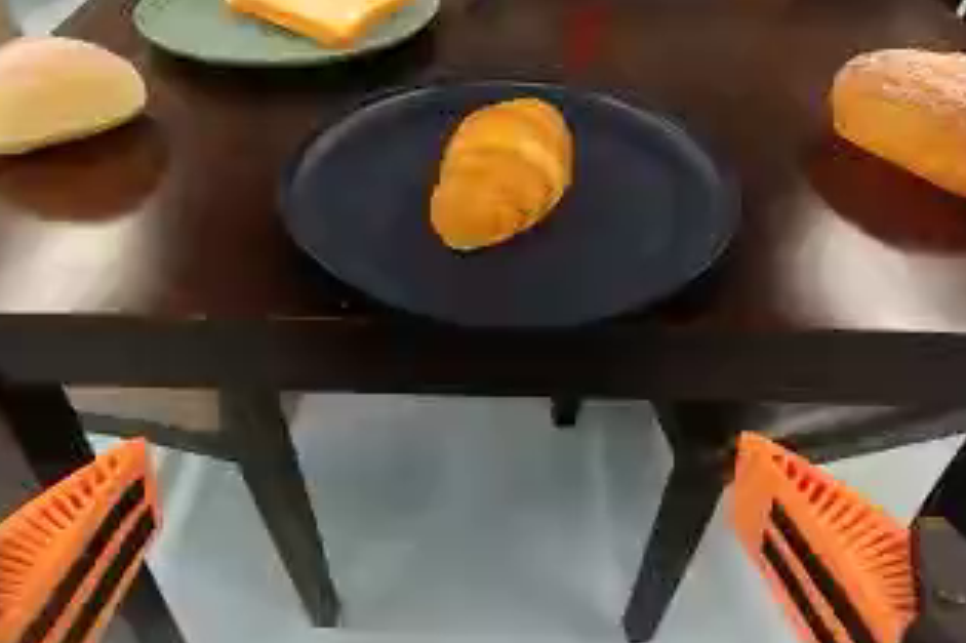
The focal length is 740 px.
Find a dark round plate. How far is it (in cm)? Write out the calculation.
Pixel: (644, 219)
Endpoints: (281, 206), (736, 206)
Span in the image = 736 - 281 = 455 px
True span ≈ 23.0 cm
Distance from the camera = focal length · true span / span in the image = 740 · 23.0 / 455 = 37.4 cm
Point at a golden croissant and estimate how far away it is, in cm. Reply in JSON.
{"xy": [509, 158], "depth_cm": 36.8}
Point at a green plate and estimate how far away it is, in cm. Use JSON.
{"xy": [186, 19], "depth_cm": 55.7}
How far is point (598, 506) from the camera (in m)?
1.033
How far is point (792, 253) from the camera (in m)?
0.369
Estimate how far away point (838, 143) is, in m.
0.448
